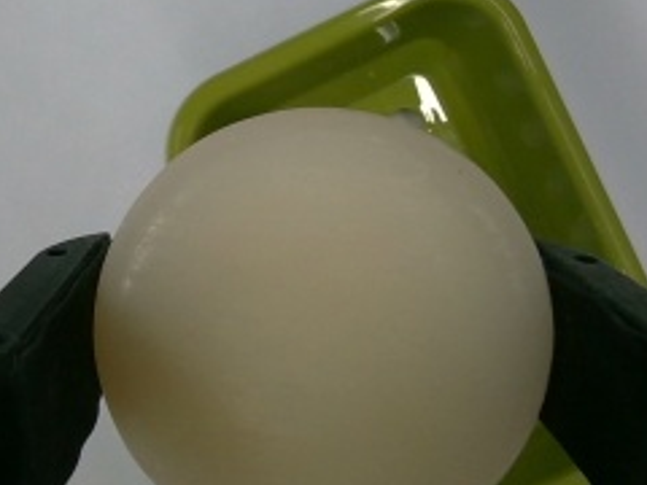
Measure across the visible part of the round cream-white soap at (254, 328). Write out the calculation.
Real size ≈ 6.1 cm
Edge pixels: (95, 328), (551, 328)
Size in the image = 551 - 95 = 456 px
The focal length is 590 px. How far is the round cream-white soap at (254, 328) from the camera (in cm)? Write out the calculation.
Depth = focal length * real size / size in the image = 590 * 6.1 / 456 = 7.9 cm
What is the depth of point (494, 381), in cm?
7.5
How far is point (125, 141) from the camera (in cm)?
17.7
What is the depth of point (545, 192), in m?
0.148
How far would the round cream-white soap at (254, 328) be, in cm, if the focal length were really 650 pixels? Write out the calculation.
Depth = focal length * real size / size in the image = 650 * 6.1 / 456 = 8.7 cm
